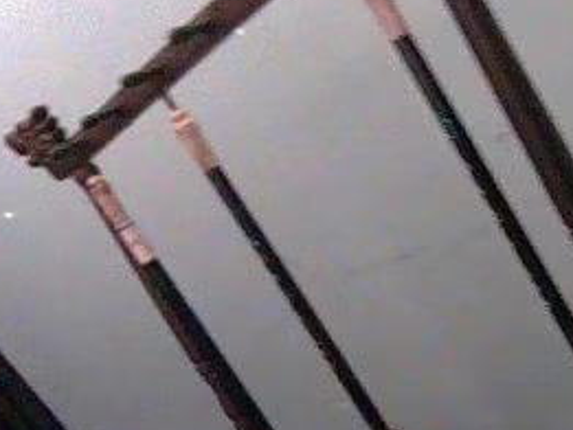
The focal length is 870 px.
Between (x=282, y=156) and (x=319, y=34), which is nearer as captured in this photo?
(x=319, y=34)

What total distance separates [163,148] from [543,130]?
1.459 feet

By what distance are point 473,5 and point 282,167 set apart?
1.136 ft

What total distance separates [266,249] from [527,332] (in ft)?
0.767

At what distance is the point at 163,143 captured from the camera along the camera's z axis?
0.679 meters

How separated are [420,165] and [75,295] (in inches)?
19.40

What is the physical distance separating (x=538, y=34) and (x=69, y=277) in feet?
1.942

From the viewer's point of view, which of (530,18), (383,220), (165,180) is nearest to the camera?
(530,18)

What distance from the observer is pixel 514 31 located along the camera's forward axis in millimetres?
446

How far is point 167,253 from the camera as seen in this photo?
75.2cm

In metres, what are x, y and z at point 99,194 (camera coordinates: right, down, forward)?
(-0.092, -0.010, 0.439)

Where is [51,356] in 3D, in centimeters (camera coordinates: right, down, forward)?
(-27.3, 16.7, 101.9)

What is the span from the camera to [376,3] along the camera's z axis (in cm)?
28.2

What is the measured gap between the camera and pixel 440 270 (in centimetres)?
56.1

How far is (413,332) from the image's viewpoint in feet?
1.984

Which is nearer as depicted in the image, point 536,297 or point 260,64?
point 536,297

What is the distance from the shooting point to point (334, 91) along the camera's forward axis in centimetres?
54.6

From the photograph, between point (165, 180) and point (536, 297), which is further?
point (165, 180)

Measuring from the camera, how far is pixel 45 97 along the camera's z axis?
75.7 centimetres

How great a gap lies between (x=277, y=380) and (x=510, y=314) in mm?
265

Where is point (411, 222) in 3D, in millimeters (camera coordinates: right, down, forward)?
(82, 5, 557)

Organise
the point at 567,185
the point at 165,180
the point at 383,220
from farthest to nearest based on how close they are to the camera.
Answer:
the point at 165,180 > the point at 383,220 > the point at 567,185

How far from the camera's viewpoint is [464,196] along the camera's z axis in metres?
0.519
